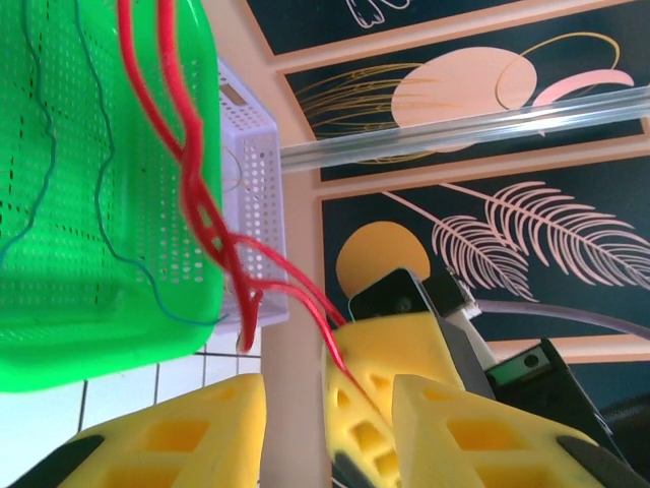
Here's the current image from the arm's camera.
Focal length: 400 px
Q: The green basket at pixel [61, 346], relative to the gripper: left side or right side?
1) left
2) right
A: 1
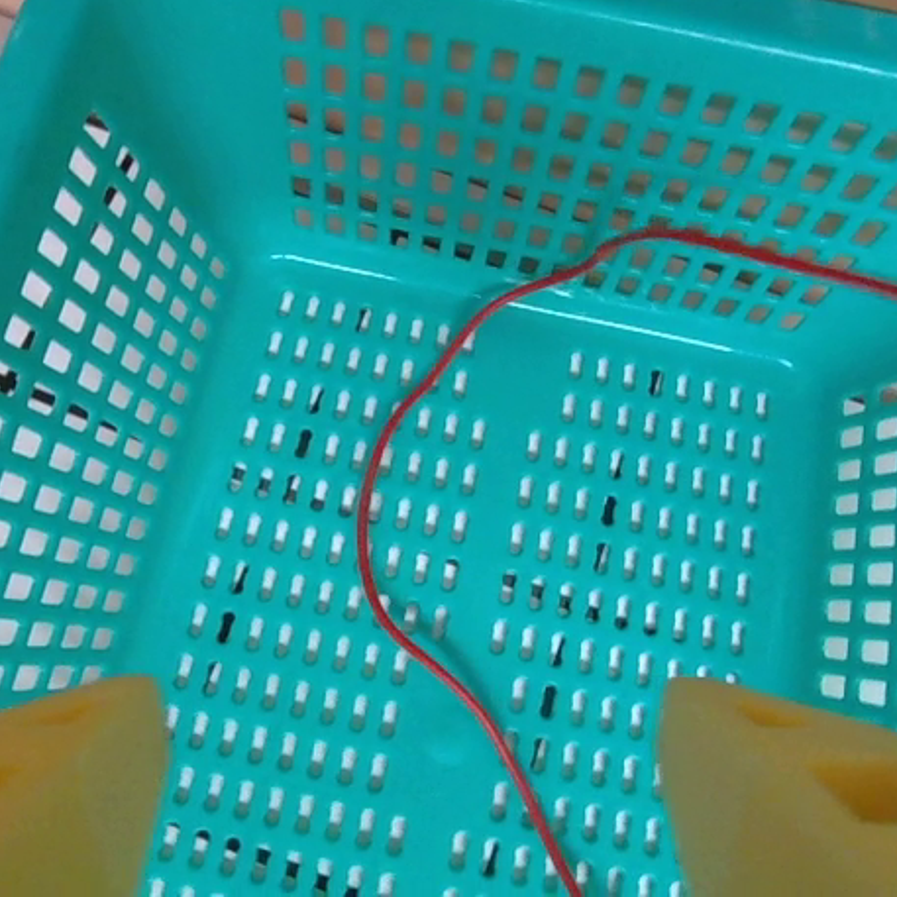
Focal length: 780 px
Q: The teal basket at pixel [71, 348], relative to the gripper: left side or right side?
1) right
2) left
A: 2
